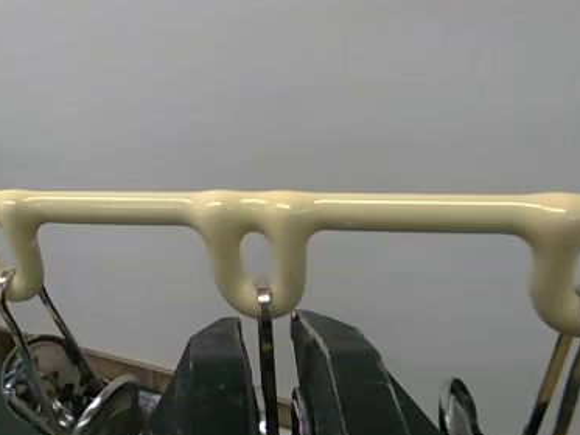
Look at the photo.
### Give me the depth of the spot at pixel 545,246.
About 11.2 cm

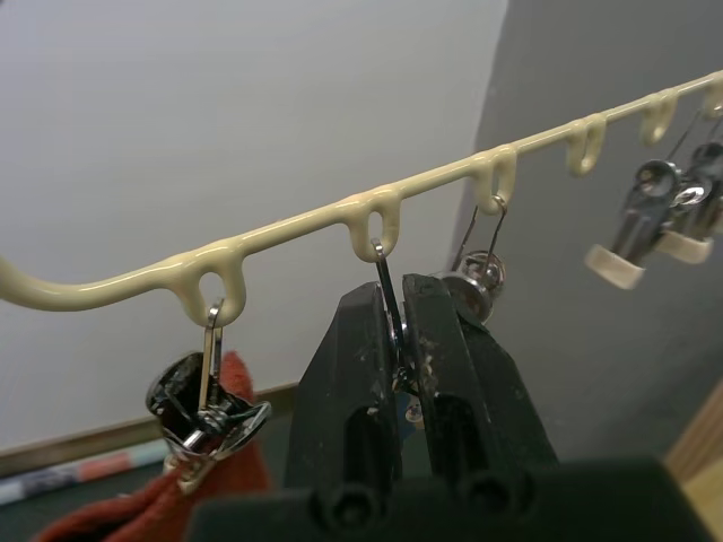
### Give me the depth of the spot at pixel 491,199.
About 13.2 cm

